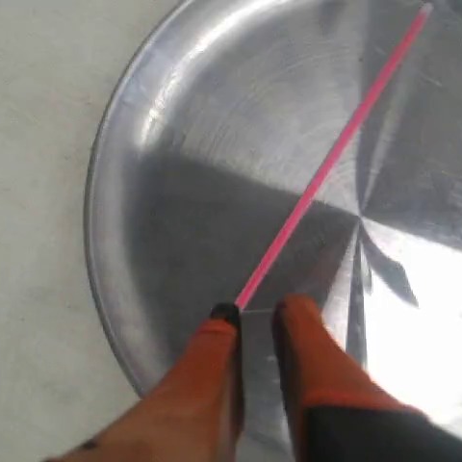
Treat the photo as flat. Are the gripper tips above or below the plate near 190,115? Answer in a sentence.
The gripper tips appear below the plate near 190,115 in the photo.
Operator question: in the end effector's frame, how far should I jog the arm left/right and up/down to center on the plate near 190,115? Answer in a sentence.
It's 1.3 in to the left and 1.3 in up in the gripper's frame.
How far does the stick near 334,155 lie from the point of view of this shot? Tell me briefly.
Maybe 9.1 in.
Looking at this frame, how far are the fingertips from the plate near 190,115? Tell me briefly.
It's 6.0 in.
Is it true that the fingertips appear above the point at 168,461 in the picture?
Yes.
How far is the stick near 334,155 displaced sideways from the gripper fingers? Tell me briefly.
Probably 1.5 in to the right.
